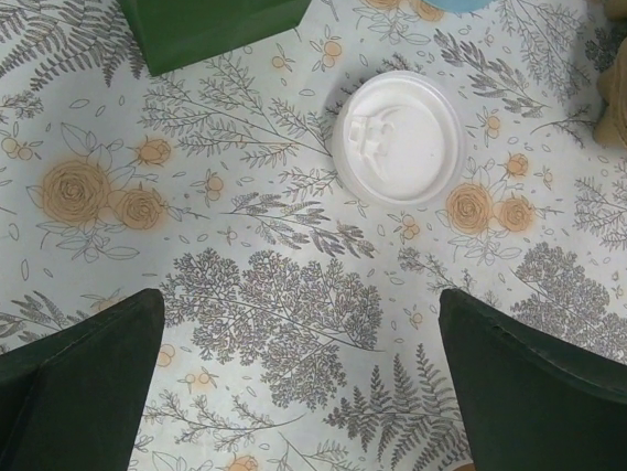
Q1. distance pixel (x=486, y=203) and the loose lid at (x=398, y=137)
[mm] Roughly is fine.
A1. 97

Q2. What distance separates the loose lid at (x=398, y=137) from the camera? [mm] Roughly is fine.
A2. 326

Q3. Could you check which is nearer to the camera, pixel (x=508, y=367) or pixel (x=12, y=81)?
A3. pixel (x=508, y=367)

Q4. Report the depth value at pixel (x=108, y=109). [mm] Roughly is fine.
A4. 308

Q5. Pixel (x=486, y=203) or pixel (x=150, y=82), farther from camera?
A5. pixel (x=486, y=203)

